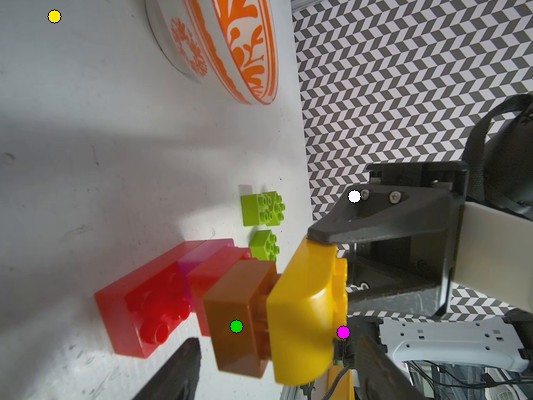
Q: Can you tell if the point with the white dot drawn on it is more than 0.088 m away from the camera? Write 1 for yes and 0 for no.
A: 1
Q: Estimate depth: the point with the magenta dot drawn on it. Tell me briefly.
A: Close to 0.085 m.
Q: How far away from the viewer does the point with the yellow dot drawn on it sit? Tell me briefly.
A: About 0.099 m from the camera.
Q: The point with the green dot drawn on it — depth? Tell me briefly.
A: 0.079 m or so.
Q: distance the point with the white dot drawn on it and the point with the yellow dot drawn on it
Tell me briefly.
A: approx 0.171 m
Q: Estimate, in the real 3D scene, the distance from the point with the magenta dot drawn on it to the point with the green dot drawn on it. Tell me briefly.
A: roughly 0.042 m
